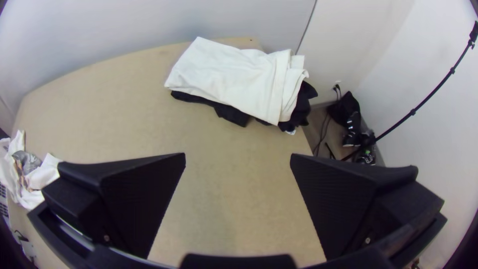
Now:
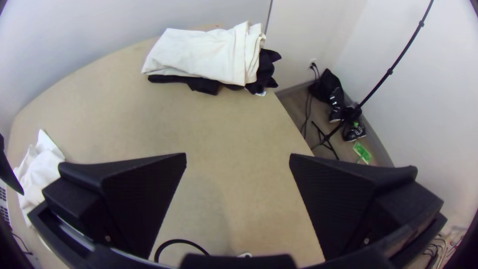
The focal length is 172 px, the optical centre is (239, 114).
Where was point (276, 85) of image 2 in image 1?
[306, 123]
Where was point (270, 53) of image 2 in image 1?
[307, 87]
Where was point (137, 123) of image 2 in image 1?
[156, 145]
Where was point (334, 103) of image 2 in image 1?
[350, 127]
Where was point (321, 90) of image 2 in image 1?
[340, 113]
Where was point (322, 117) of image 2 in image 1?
[336, 140]
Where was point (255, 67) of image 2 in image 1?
[291, 107]
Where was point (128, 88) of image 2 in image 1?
[148, 100]
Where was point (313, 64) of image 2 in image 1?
[337, 86]
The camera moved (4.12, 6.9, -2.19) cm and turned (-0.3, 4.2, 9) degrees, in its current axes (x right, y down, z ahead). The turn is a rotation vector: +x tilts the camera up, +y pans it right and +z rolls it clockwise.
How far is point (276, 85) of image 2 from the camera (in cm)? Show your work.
Match in image 1: (306, 123)
Lens distortion: small
Corrected for the turn = (306, 123) rotated by (0.3, -4.2, -9) degrees = (292, 113)
Parallax in y = 113 - 85 = 28 px
Pixels from centre = 113 - 114 = -1 px
Depth = (focal length · move down - pixels from centre · move ahead) / parallax = (172 · 6.9 - (-1) · (-2.19)) / 28 = (1186.8 - 2.19) / 28 = 1184.61 / 28 = 42.3 cm
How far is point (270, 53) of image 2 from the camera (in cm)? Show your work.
Match in image 1: (307, 87)
Lens distortion: too large to triangulate
Estimated depth ≈ 39.9 cm
